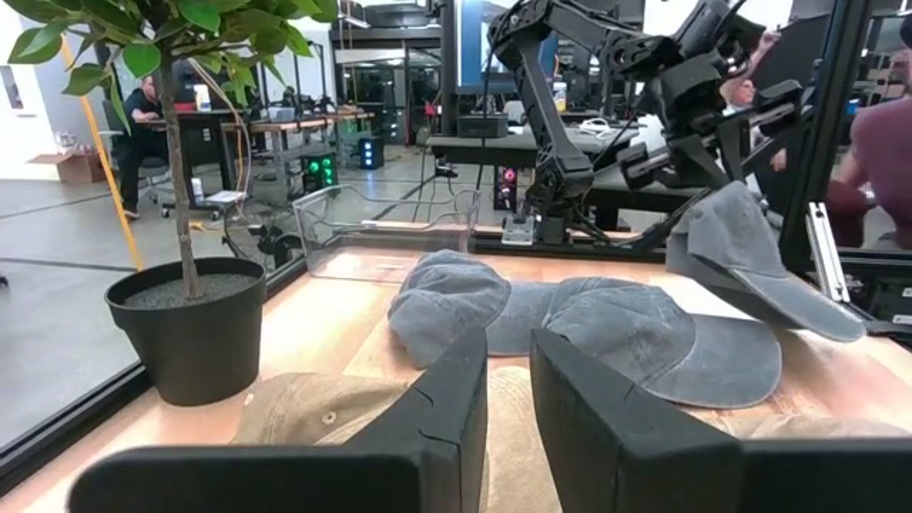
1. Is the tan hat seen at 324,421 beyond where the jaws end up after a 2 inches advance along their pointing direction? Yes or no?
yes
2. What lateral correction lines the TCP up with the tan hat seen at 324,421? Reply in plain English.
Centering the tool tip on the tan hat seen at 324,421 calls for a sideways translation of 9.0 centimeters left.
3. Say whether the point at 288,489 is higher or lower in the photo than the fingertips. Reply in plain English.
The point at 288,489 is lower in the photo.
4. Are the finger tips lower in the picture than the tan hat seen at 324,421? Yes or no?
No.
